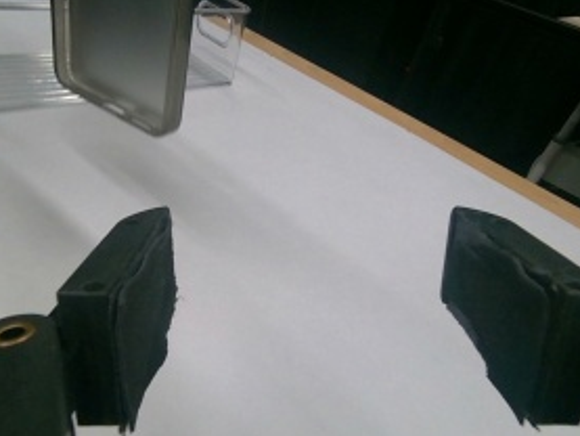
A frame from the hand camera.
farthest of the spot at pixel 225,307 and the spot at pixel 419,76 = The spot at pixel 419,76.
the spot at pixel 229,344 depth (from camera) = 21.0 cm.
the spot at pixel 352,78 camera range = 163.4 cm.
